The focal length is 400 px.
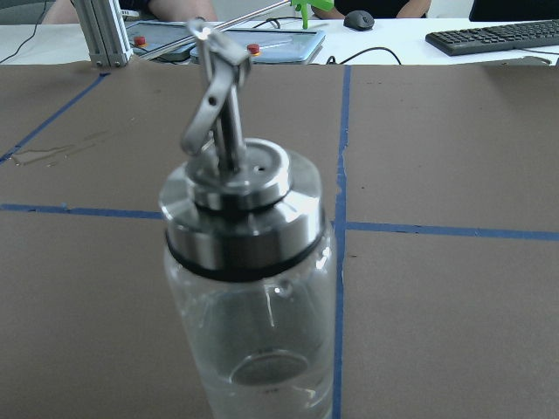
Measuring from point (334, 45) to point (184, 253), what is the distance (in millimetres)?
1050

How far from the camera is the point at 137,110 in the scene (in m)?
0.57

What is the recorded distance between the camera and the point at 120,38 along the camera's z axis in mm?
662

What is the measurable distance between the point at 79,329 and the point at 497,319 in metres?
0.29

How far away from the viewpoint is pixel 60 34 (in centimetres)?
129.5

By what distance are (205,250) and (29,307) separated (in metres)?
0.26

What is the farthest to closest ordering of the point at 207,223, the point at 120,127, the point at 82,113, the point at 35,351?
the point at 82,113, the point at 120,127, the point at 35,351, the point at 207,223

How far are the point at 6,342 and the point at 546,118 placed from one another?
0.60 meters

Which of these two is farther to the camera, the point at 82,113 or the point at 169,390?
the point at 82,113

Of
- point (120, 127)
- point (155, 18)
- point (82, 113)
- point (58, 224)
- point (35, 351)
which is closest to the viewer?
point (35, 351)

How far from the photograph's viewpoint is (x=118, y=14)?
65.0cm

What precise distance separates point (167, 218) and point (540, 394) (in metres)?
0.24

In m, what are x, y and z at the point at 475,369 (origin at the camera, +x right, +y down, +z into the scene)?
(0.120, 0.100, 0.249)

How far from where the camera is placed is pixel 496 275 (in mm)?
307

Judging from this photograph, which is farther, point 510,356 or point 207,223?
point 510,356

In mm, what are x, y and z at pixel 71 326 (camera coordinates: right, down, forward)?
(-149, 84, 287)

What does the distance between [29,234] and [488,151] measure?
1.548 feet

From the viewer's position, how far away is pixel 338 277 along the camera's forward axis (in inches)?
12.28

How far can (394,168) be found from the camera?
427mm

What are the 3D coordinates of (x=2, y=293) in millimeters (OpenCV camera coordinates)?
(-216, 67, 313)

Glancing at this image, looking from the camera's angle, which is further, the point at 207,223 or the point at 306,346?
the point at 306,346

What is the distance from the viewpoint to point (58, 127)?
53.9 centimetres

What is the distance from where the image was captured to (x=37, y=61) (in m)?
1.09
